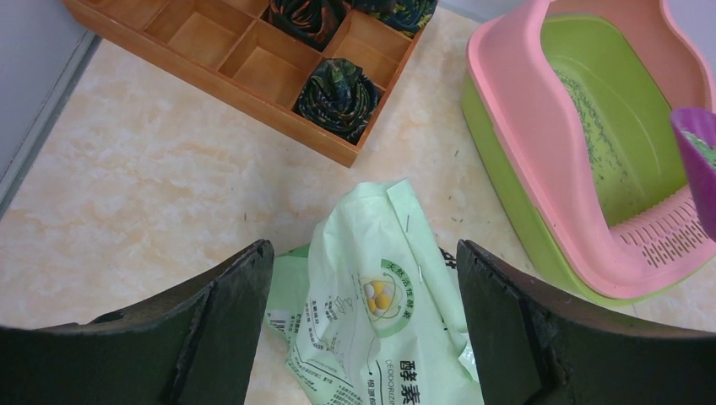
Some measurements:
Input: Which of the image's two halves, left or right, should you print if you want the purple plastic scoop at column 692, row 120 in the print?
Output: right
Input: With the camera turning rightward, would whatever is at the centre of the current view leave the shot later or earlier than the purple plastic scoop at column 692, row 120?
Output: earlier
